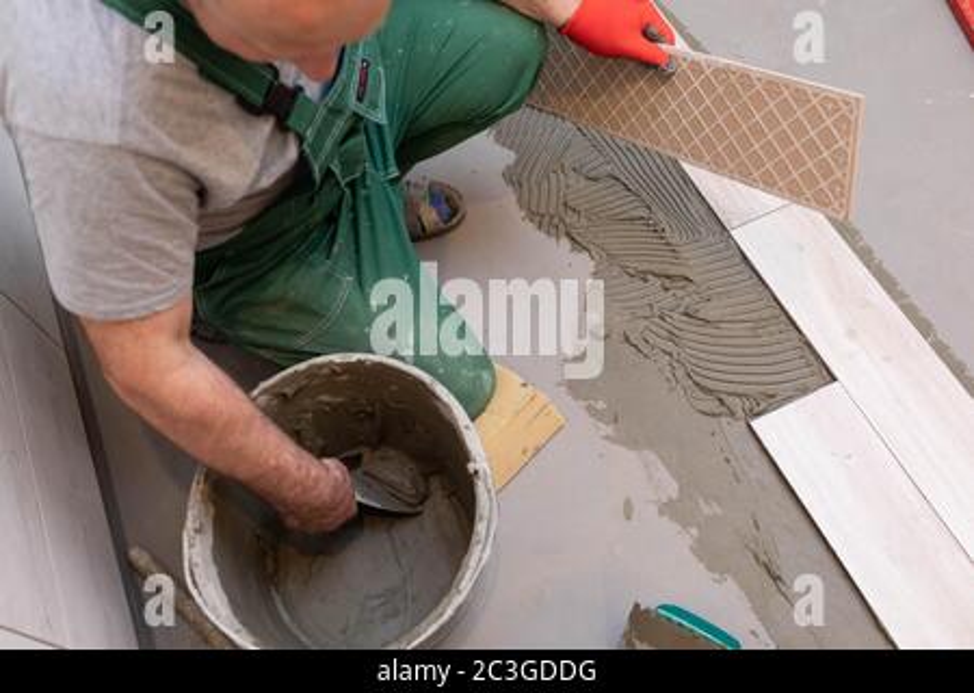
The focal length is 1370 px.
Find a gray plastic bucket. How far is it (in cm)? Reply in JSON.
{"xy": [347, 427], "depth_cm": 157.5}
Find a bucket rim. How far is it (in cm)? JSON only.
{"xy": [464, 574], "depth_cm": 136.2}
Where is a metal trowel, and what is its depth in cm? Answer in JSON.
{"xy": [384, 488], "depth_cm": 156.7}
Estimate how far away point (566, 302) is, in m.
1.73
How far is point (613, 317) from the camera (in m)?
1.71
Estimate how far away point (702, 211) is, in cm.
177.0
